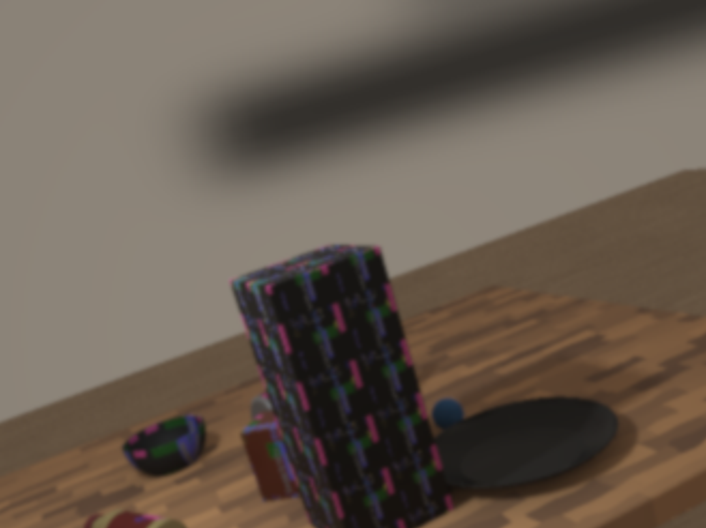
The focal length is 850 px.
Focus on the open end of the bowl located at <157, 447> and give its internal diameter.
4.2 in.
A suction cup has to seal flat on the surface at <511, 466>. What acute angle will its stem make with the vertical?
0°.
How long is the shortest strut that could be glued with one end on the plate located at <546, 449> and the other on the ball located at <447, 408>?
0.6 in.
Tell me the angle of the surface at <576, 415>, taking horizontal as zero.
25°.
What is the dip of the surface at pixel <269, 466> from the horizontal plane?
90°.
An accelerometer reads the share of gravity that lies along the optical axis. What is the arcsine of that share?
9°.
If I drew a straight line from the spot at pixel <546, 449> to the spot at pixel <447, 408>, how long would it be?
5.5 in.
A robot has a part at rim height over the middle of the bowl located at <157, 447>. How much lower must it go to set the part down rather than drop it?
1.6 in.
